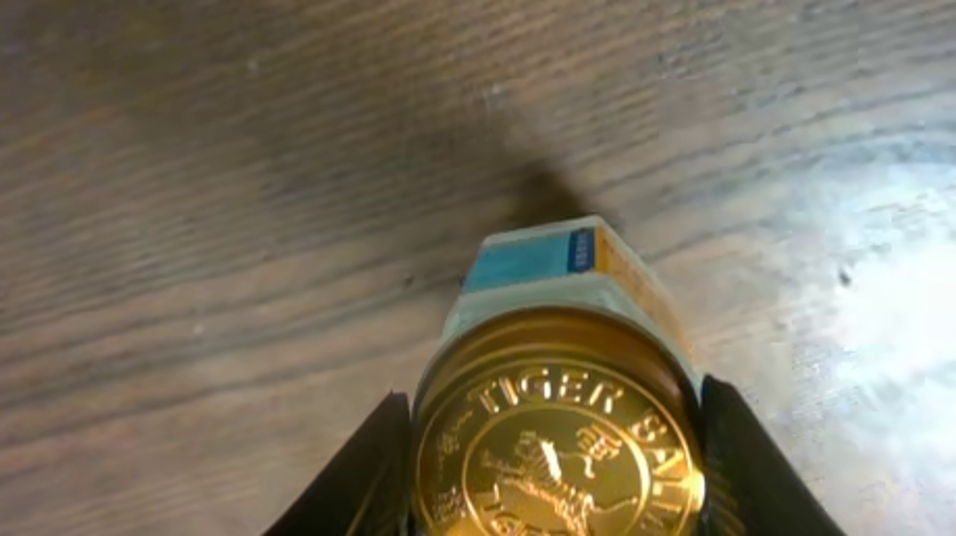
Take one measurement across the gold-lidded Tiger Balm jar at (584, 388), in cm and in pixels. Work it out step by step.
Actual size ~ 3.3 cm
Endpoints: (419, 391), (695, 387)
Apparent size = sqrt((695 - 419)**2 + (391 - 387)**2) = 276 px
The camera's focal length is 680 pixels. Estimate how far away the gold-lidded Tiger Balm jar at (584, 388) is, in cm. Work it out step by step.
Depth = focal length * actual size / apparent size = 680 * 3.3 / 276 = 8.1 cm
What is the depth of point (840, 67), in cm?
12.6
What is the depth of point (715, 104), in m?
0.129
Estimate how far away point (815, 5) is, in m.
0.123
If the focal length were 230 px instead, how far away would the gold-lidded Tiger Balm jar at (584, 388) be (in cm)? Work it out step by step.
Depth = focal length * actual size / apparent size = 230 * 3.3 / 276 = 2.8 cm
